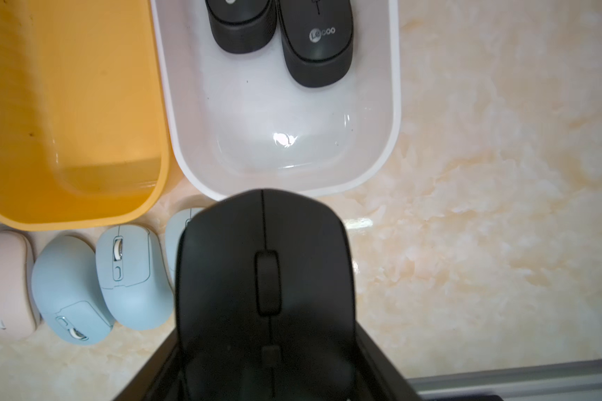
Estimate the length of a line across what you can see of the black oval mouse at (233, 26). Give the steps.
Real size ≈ 5.4 cm
Edge pixels: (210, 26), (275, 26)
Size in the image = 275 - 210 = 65 px
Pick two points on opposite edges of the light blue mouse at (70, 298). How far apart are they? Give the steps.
Real size ≈ 10.7 cm
Edge pixels: (52, 240), (85, 345)
Size in the image = √((85 - 52)² + (345 - 240)²) = 110 px
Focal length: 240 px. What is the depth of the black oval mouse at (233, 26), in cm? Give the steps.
Depth = focal length · real size / size in the image = 240 · 5.4 / 65 = 19.9 cm
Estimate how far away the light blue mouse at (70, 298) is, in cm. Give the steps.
Depth = focal length · real size / size in the image = 240 · 10.7 / 110 = 23.3 cm
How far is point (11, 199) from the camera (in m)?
0.19
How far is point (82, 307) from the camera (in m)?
0.23
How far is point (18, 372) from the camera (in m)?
0.28
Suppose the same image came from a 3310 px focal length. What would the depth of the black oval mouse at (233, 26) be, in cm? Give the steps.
Depth = focal length · real size / size in the image = 3310 · 5.4 / 65 = 275.0 cm
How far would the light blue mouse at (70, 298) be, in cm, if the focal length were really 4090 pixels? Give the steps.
Depth = focal length · real size / size in the image = 4090 · 10.7 / 110 = 397.8 cm
